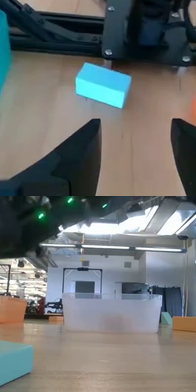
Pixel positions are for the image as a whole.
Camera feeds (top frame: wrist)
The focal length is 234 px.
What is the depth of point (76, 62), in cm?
33.7
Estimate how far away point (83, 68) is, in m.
0.293
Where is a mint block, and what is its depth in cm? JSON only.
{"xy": [102, 84], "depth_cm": 28.1}
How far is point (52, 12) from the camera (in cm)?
37.3
